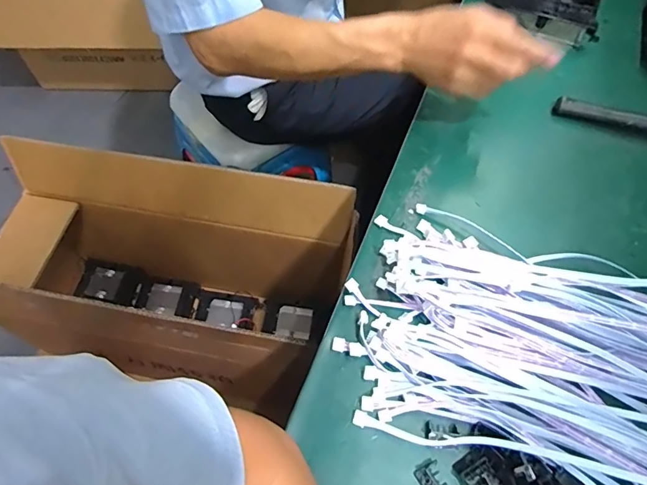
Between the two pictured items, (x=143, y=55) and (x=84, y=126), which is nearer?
(x=143, y=55)

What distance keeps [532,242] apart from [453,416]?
20.4 centimetres

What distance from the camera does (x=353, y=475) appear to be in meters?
0.353

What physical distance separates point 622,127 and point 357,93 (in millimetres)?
383

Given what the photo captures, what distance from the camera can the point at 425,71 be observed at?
0.479m

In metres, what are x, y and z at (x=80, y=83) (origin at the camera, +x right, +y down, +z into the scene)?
(-0.862, -0.564, 1.515)

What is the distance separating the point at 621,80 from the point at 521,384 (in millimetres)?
454

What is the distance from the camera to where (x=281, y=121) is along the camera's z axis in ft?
2.539

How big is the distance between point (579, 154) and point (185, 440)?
0.510 metres

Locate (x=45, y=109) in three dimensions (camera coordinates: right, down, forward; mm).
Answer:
(-1039, -497, 1590)

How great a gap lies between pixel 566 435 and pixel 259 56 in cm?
47.2

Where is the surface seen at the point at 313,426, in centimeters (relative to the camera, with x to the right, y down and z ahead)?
(-0.9, 15.5, 36.9)

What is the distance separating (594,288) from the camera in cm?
40.1

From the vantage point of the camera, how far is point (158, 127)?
5.235 feet

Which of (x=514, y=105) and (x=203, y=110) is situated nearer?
(x=514, y=105)

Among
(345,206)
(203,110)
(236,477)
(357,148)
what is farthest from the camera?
(357,148)

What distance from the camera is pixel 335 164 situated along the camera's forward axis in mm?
1270

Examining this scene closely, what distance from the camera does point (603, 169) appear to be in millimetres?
510

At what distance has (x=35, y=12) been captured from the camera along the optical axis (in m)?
1.282

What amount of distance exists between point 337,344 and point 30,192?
65.2cm

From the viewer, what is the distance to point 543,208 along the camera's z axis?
0.488 metres

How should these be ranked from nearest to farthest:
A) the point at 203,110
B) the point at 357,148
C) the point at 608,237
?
the point at 608,237 < the point at 203,110 < the point at 357,148

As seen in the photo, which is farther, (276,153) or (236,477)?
(276,153)
